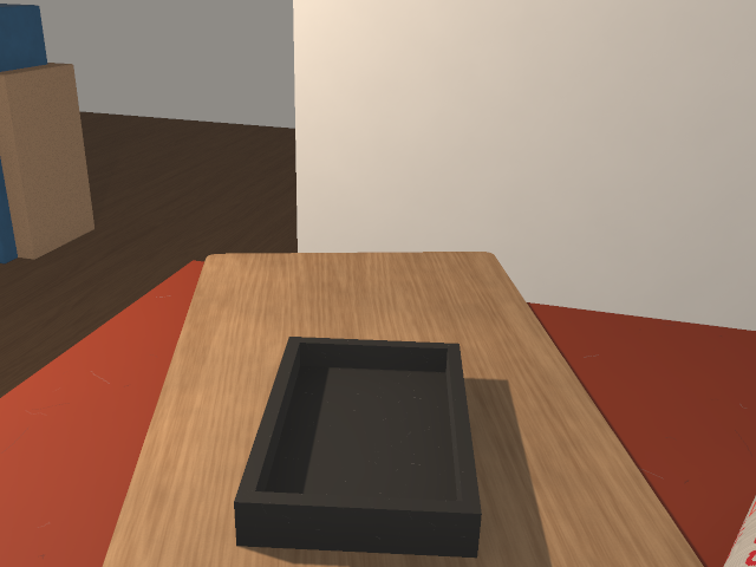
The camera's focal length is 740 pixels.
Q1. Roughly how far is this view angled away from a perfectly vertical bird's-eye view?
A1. 67 degrees

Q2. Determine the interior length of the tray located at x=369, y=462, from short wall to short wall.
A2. 14.0 centimeters

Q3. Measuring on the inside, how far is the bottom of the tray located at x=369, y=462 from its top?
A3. 1.6 centimeters

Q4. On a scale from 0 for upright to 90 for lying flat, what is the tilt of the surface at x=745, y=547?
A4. 32 degrees

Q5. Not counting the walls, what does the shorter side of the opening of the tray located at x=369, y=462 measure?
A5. 9.0 centimeters

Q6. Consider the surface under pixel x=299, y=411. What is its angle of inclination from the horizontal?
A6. 0 degrees

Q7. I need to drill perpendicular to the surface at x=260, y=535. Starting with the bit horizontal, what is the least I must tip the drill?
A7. 0 degrees

